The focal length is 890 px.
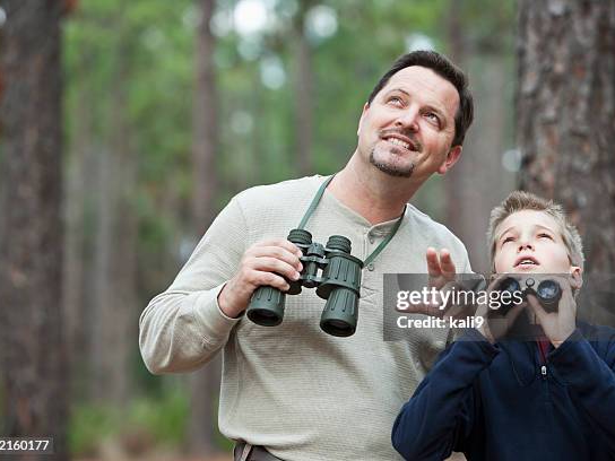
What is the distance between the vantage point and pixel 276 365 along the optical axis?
9.00ft

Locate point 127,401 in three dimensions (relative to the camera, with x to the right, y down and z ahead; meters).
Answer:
(-5.11, 4.86, 25.35)

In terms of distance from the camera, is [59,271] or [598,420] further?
[59,271]

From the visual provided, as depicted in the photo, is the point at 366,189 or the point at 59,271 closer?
the point at 366,189

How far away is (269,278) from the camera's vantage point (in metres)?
2.45

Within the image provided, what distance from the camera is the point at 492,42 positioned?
20048mm

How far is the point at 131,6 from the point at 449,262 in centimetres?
2006

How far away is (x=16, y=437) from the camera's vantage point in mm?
7970

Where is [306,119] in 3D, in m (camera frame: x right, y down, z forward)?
(-0.01, -2.65, 21.21)

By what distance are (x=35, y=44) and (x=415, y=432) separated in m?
7.04

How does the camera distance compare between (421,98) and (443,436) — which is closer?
(443,436)

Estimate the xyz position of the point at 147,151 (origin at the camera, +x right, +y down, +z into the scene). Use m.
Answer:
(-5.16, -2.54, 28.85)

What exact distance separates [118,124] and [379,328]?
2303 centimetres

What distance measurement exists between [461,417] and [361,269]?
20.0 inches

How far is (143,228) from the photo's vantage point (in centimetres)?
3234

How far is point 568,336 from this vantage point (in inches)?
92.9

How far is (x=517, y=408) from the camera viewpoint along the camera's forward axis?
255 cm

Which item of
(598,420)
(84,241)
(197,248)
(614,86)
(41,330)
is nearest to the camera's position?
(598,420)

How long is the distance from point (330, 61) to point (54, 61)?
1982cm

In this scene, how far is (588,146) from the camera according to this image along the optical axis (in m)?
4.30

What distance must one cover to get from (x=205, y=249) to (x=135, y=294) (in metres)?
30.1

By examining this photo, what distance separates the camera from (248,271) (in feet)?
8.15

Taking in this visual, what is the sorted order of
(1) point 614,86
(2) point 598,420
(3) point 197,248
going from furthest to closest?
(1) point 614,86 → (3) point 197,248 → (2) point 598,420
